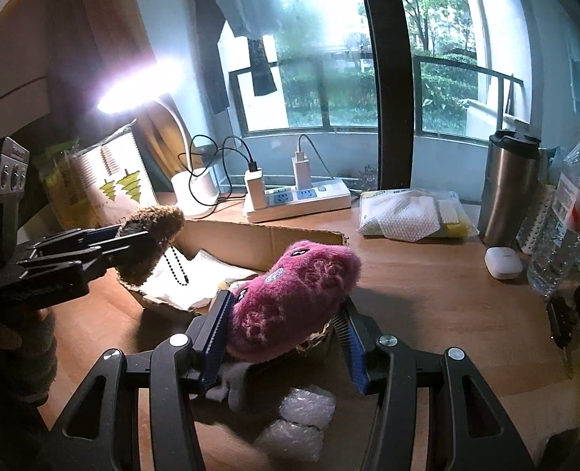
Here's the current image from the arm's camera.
Is the gap between the camera and the pink plush toy smaller than 6 centimeters? Return a boolean. If it isn't there, say "missing". -> False
Give a pixel on a brown plush, and its distance along the optical axis in centimetres. If it isn't there, say "missing". -> x=161, y=220, 16.5 centimeters
distance pixel x=263, y=216 and pixel x=200, y=238
Report lengths in centimetres. -> 12.4 centimeters.
